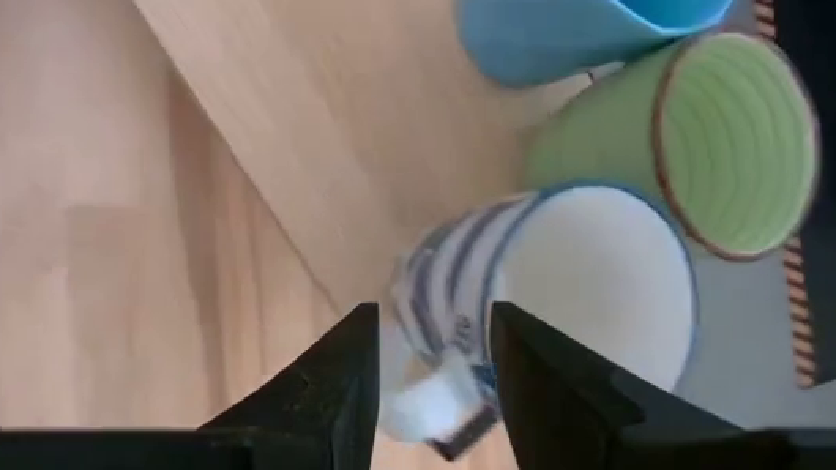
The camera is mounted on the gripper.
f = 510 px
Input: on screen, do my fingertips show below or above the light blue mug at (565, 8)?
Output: Below
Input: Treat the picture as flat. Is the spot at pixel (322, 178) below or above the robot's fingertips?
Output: Above
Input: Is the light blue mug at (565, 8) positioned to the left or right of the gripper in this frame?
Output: Right
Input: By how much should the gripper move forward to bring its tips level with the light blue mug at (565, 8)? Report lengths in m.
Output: 0.131 m
